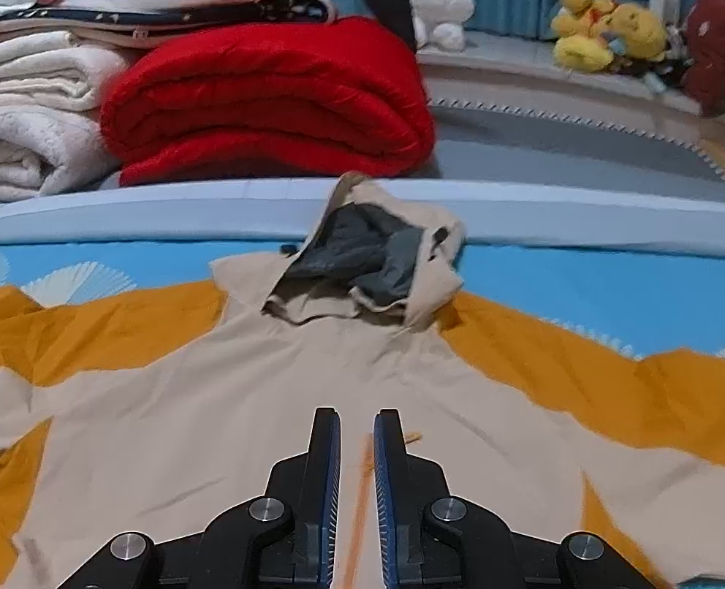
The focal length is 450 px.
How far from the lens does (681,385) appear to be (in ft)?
1.13

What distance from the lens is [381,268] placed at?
45.8 cm

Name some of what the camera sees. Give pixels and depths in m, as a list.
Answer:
- pale blue bolster (571, 225): 0.609 m
- red quilt (271, 101): 0.632 m

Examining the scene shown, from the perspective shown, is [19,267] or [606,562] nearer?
[606,562]

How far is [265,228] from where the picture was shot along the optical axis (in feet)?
2.00

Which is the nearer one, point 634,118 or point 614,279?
point 614,279

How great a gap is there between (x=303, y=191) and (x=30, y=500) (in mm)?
551

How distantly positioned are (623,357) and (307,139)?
54.6 cm

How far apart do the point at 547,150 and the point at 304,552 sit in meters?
0.97

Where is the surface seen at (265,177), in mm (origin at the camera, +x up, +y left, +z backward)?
(196, 162, -729)

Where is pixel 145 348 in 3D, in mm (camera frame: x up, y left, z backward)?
(-54, 221, -423)

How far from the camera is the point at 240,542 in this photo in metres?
0.07

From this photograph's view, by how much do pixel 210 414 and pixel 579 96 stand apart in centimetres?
112.9

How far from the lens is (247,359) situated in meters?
0.41

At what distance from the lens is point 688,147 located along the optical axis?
975 millimetres

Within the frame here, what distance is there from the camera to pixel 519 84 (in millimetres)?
1017

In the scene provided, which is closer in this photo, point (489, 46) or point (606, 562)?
point (606, 562)

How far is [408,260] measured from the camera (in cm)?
44.1
